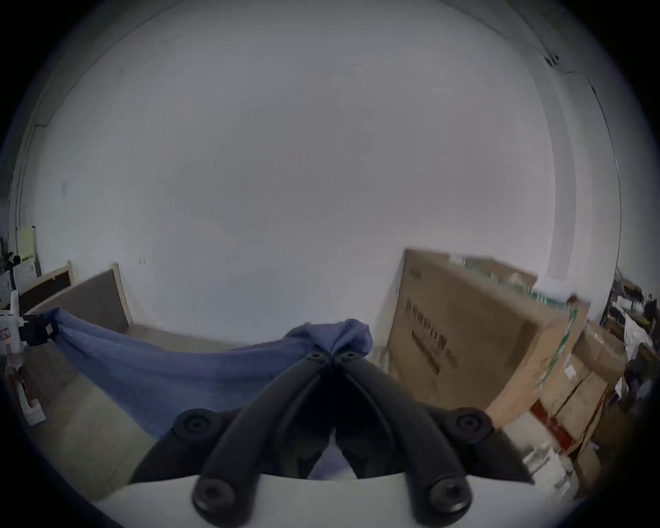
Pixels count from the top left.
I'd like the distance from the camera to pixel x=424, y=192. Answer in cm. 70.3 cm.
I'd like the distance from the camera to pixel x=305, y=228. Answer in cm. 72.2 cm.
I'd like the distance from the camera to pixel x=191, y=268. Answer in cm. 72.7 cm.
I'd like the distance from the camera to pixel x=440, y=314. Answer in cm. 50.3 cm.
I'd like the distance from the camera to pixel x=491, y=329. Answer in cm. 30.4 cm.
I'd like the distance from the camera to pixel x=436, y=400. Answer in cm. 43.3 cm.
